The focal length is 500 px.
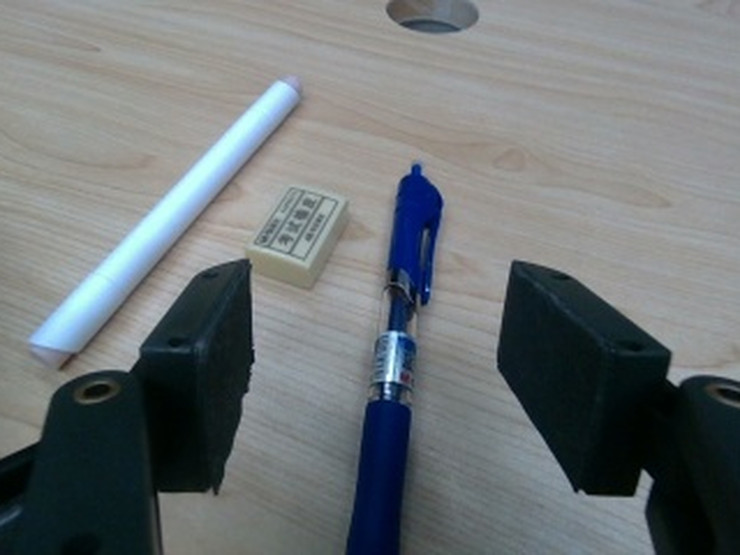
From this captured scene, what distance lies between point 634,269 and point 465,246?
0.055m

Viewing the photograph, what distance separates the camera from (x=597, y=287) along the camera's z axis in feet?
0.549

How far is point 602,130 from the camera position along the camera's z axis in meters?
0.218

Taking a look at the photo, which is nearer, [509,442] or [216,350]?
[216,350]

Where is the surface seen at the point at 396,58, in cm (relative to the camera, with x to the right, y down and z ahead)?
(1.2, -10.5, 24.4)

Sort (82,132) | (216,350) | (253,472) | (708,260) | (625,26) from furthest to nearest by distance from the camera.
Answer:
(625,26) → (82,132) → (708,260) → (253,472) → (216,350)

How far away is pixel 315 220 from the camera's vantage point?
0.523ft

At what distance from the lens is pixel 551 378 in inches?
3.39

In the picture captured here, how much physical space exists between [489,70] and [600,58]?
0.057 m

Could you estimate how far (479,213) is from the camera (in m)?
0.184

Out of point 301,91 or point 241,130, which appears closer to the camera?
point 241,130

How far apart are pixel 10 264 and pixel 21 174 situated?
46 mm

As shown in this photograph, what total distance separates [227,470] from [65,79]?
200 millimetres

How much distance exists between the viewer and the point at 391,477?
0.117 metres

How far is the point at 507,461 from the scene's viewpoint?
0.132 m

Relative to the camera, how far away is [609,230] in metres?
0.183

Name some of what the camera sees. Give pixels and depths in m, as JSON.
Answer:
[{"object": "blue pen", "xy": [394, 357], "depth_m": 0.135}, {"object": "white stick", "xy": [174, 220], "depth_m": 0.161}, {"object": "small cream eraser", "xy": [297, 239], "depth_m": 0.155}]

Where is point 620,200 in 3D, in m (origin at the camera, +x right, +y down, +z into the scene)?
(0.092, -0.028, 0.193)
